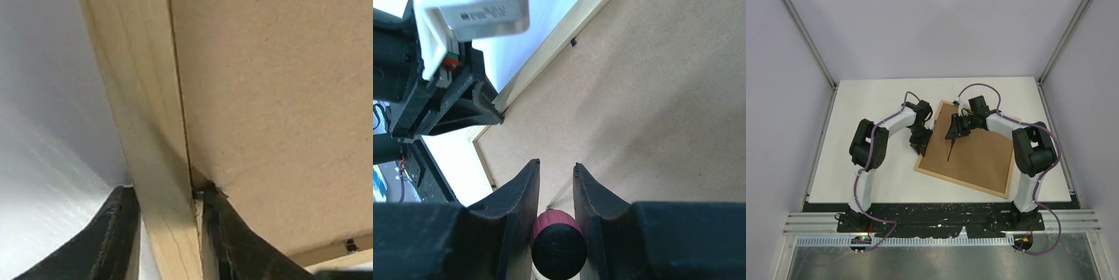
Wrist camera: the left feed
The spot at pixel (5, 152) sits 12.6 centimeters from the camera.
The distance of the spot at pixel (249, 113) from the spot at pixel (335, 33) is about 2.9 centimeters.
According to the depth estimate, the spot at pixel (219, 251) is 9.4 centimeters from the camera.
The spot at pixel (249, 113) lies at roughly 12.7 centimeters from the camera.
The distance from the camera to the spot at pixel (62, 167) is 13.6 centimeters.
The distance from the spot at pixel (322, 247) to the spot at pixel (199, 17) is 13.4 centimeters.
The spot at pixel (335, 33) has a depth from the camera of 11.3 centimeters.
